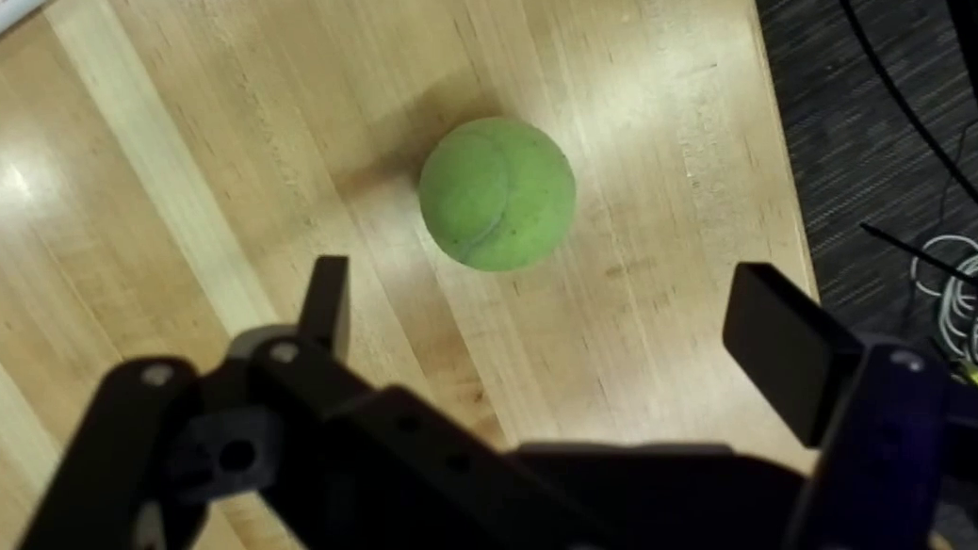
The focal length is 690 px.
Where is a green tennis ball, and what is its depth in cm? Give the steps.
Position in the image: (497, 179)
Endpoints: (419, 194), (575, 194)
Size in the image = 575 - 419 = 156 px
True size ≈ 6.1 cm
Distance = focal length × true size / size in the image = 690 × 6.1 / 156 = 27.0 cm
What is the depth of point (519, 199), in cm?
26.1
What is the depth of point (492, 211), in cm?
26.2
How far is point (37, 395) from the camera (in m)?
0.335
